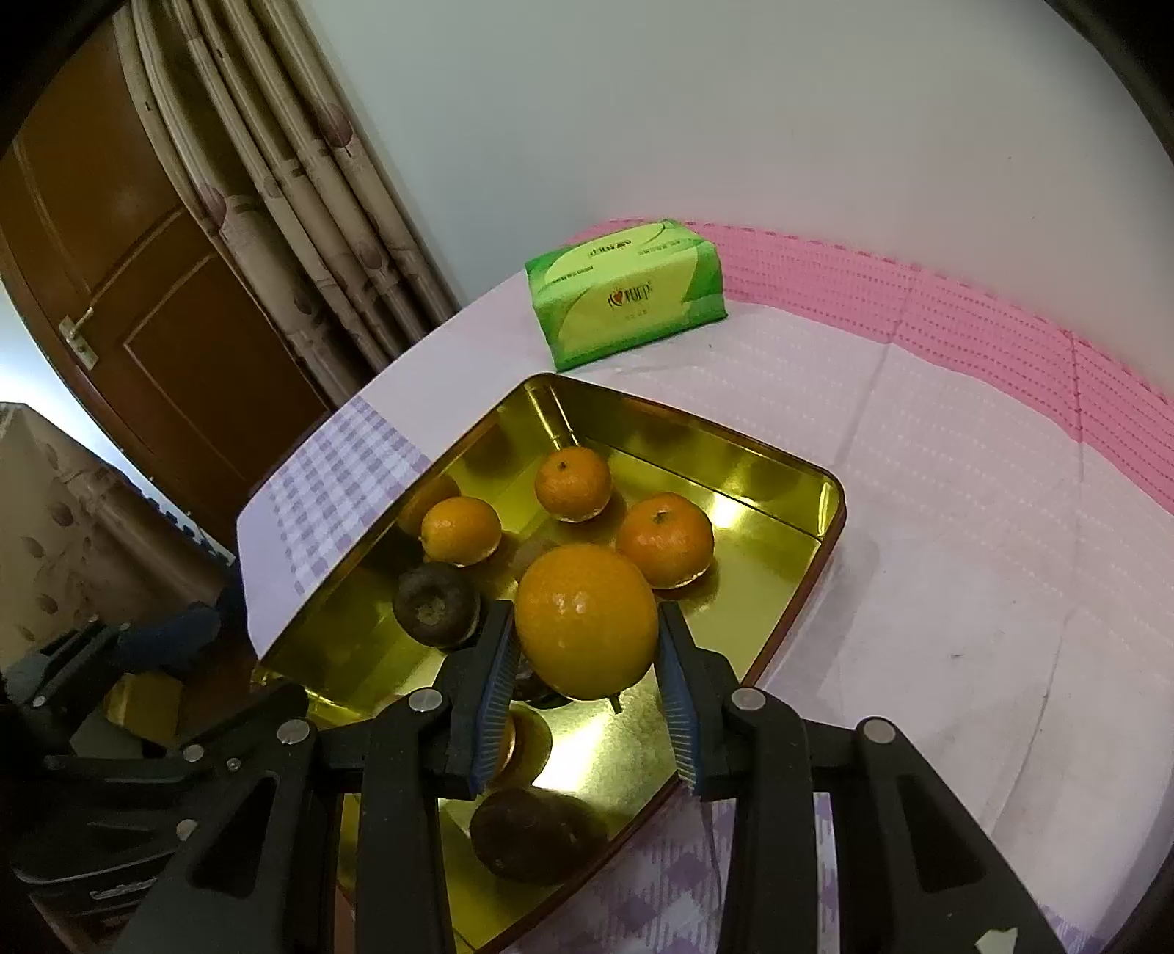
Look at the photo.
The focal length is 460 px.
### To put the gold metal tray at (776, 511) where the orange fruit at (585, 607) is, should it go right or left in the photo?
Left.

### Okay, so there's the orange fruit at (585, 607). Is the gold metal tray at (776, 511) farther from the camera than that, or closer?
Farther.

### Does the orange fruit at (585, 607) measure over 0.8 in across?
Yes.

